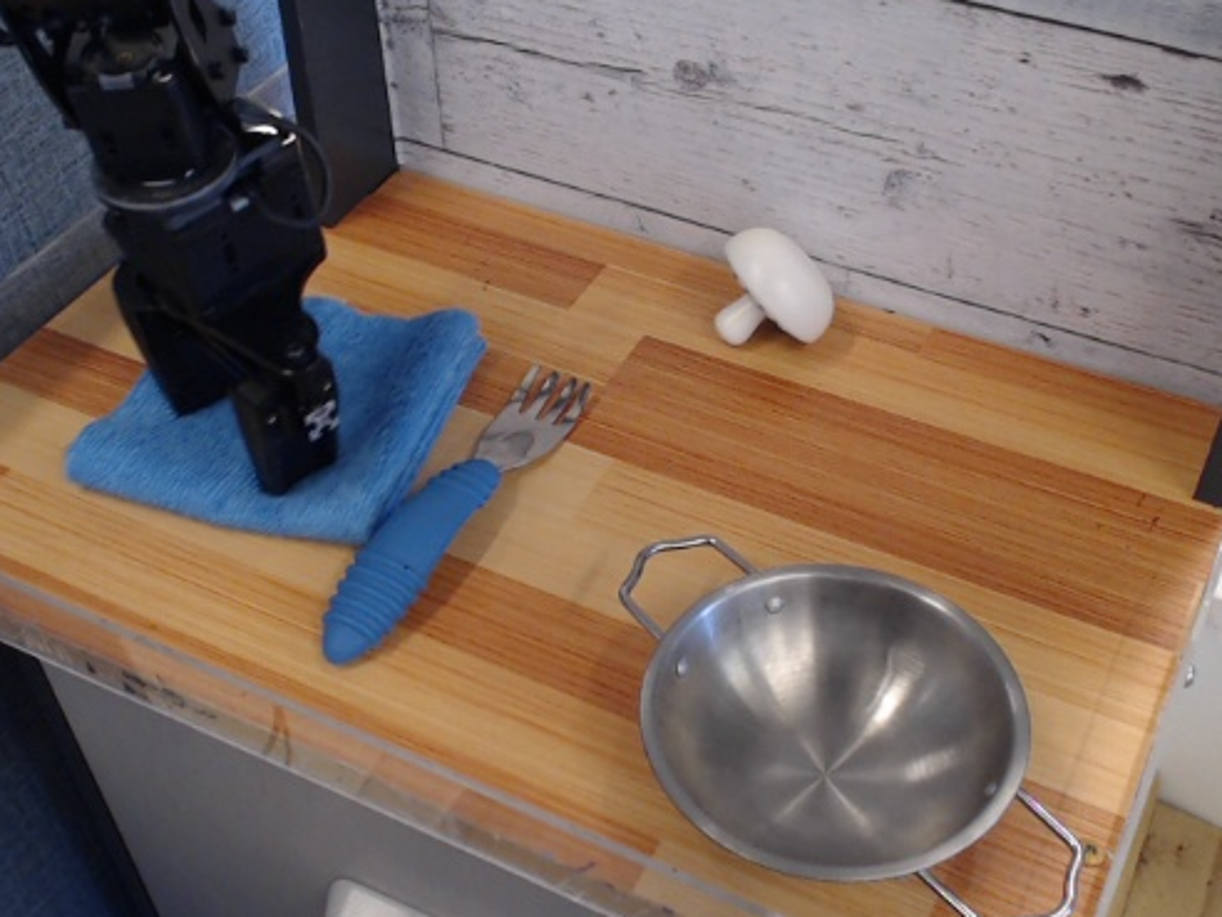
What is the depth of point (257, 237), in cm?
44.2
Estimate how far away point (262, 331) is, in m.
0.440
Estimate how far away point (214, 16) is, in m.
0.405
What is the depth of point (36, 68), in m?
0.385
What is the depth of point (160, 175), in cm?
41.1
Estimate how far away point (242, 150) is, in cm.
42.6
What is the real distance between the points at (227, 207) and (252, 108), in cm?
3.3
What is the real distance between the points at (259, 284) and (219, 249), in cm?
2.1
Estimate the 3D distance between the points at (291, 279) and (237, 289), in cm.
1.7
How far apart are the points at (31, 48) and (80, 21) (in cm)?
2.1
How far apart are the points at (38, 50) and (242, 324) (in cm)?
9.3
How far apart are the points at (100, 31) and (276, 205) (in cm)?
6.6
